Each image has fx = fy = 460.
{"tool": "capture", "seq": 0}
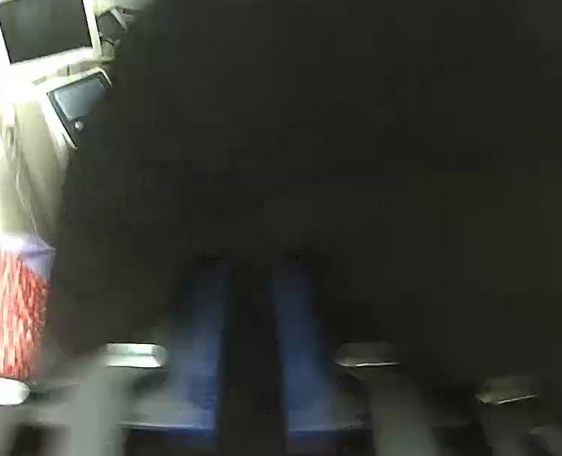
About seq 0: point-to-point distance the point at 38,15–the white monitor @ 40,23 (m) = 0.026
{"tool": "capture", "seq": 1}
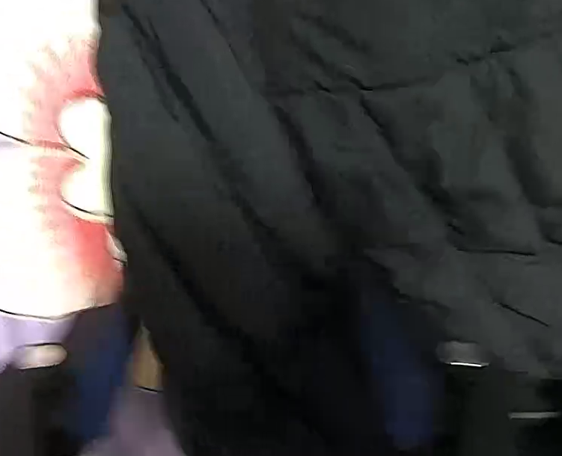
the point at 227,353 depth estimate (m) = 0.122
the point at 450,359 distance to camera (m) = 0.081
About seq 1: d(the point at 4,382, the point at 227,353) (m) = 0.064
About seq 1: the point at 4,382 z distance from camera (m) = 0.068
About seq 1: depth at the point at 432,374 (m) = 0.078
